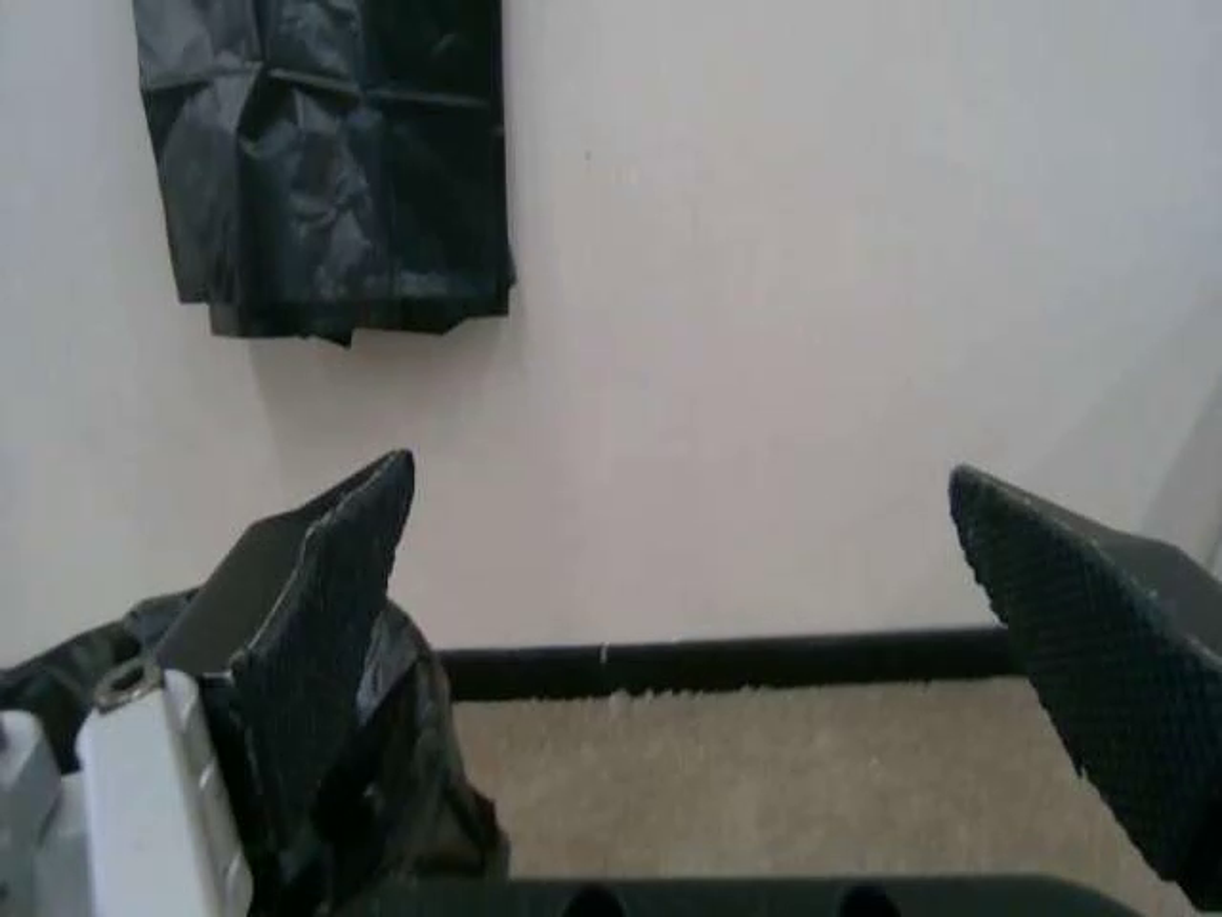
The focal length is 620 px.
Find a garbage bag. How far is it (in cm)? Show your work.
Position in the image: (329, 132)
Edge pixels: (159, 174), (502, 158)
Size in pixels = sqrt((502 - 159)**2 + (174 - 158)**2) = 343 px
Physical size ~ 26.8 cm
Distance = focal length * physical size / size in pixels = 620 * 26.8 / 343 = 48.4 cm
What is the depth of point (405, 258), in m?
0.519
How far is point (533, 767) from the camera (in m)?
0.664
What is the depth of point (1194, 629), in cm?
7.3
